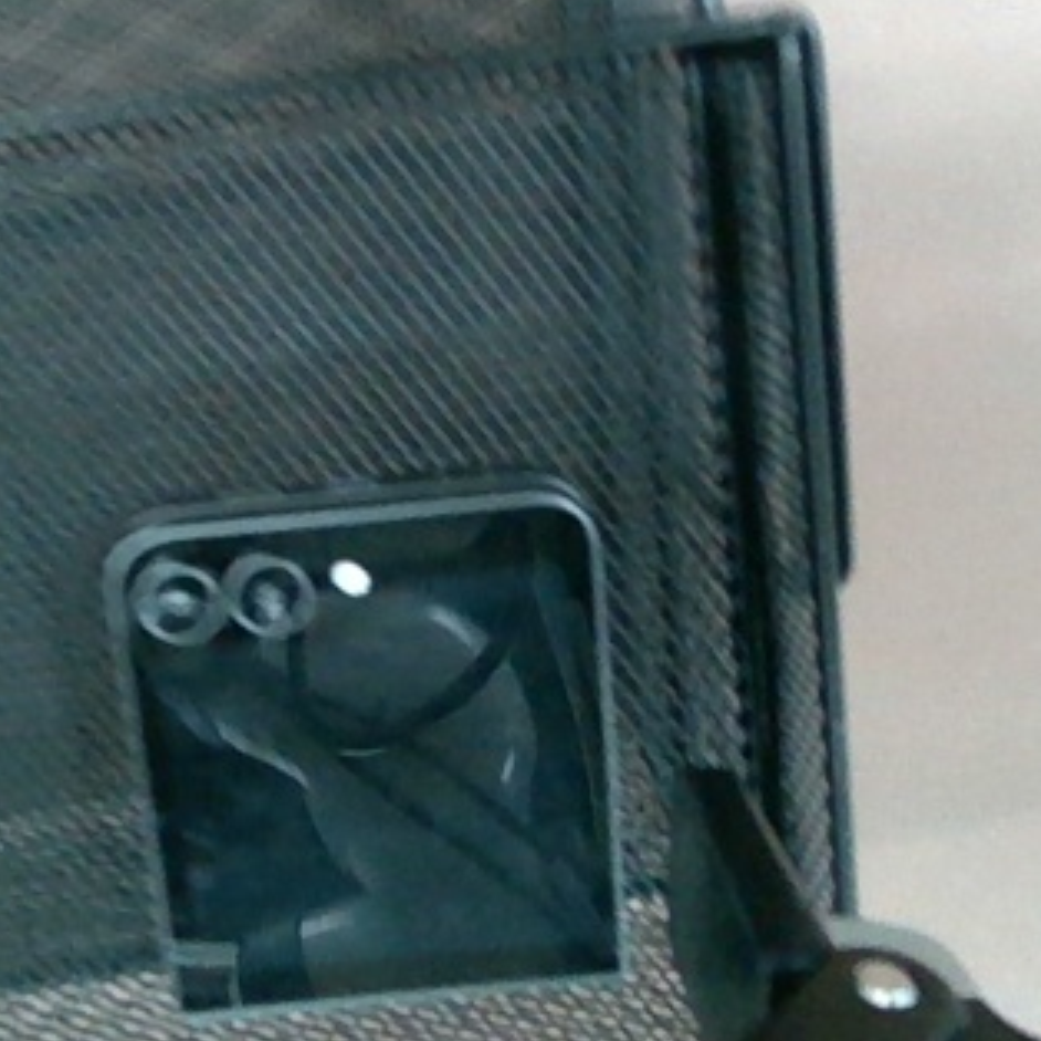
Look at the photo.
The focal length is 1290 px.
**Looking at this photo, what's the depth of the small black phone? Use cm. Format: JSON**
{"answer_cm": 19.2}

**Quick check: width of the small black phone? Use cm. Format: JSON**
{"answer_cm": 6.8}

